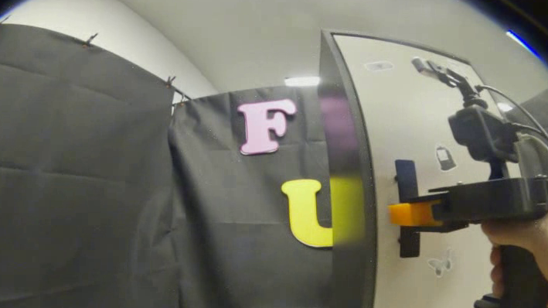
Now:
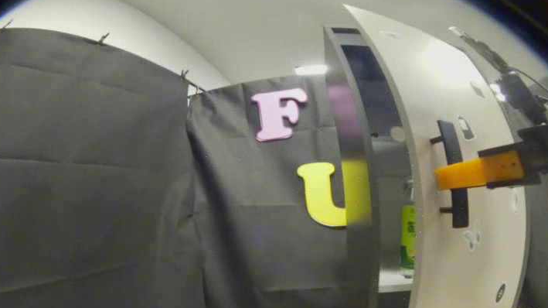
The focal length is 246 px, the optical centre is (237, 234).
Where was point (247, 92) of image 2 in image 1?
[234, 102]
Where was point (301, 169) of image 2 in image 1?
[286, 186]
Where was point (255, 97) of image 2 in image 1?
[242, 107]
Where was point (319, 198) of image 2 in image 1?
[304, 217]
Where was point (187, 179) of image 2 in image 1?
[166, 193]
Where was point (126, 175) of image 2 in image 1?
[102, 186]
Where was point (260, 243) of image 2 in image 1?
[240, 262]
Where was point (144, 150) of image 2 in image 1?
[123, 160]
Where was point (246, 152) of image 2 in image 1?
[229, 165]
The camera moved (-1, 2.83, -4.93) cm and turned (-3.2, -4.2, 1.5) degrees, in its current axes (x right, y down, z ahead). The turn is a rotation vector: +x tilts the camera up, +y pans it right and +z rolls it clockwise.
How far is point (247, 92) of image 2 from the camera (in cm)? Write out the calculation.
Same point in image 1: (234, 102)
Lens distortion: too large to triangulate
Depth by eye ≈ 114.5 cm
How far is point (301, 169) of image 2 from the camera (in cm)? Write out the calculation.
Same point in image 1: (286, 186)
Lens distortion: too large to triangulate
Depth by eye ≈ 102.7 cm
